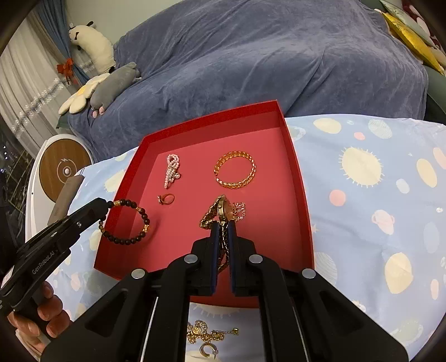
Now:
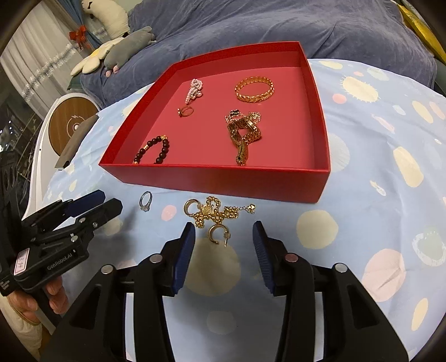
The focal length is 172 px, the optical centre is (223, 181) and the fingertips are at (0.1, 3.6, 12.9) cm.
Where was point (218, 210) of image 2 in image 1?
[206, 332]
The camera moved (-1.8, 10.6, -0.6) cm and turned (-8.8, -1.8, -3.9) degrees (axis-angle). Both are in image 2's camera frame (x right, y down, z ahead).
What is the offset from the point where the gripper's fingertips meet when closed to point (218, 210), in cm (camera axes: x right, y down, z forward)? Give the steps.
In image 1: (206, 332)
Lens distortion: too large to triangulate
Depth ≈ 15.1 cm
Right of the camera = (x - centre x) * depth / focal length = (218 - 223) * 15.1 / 172 = -0.4 cm
Down from the camera = (y - centre y) * depth / focal length = (210 - 181) * 15.1 / 172 = 2.5 cm
Offset = (right, down, depth) - fingertips = (-0.4, 2.5, 15.1) - (0.1, 3.6, 12.9) = (-0.5, -1.1, 2.2) cm
Is that point where the fingertips would close? no
